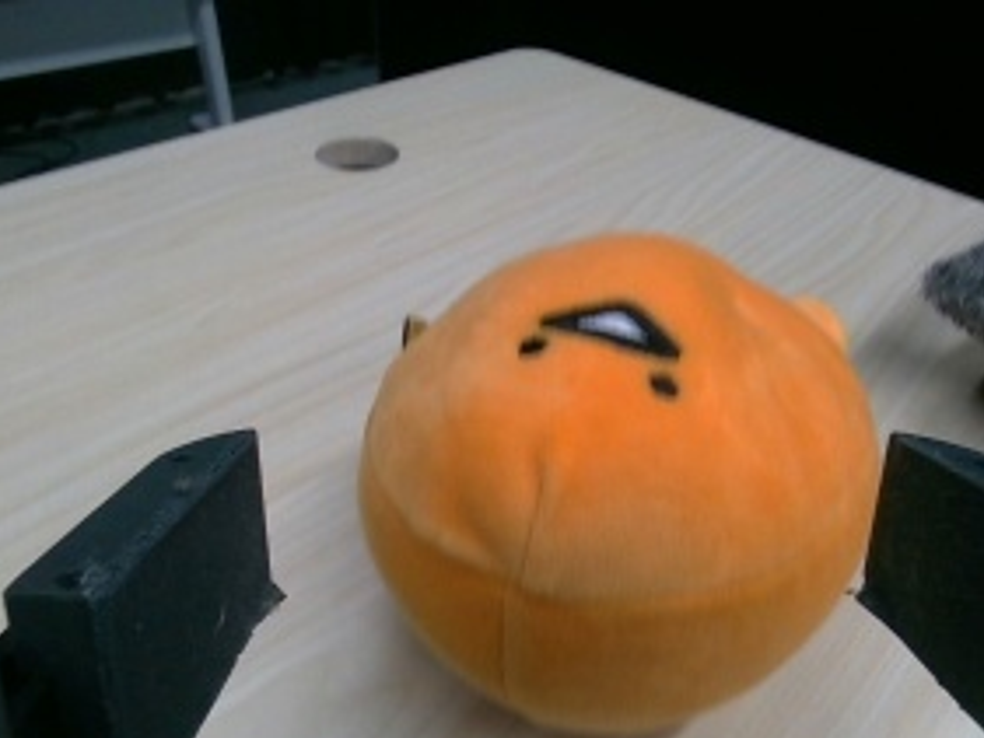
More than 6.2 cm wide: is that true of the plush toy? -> yes
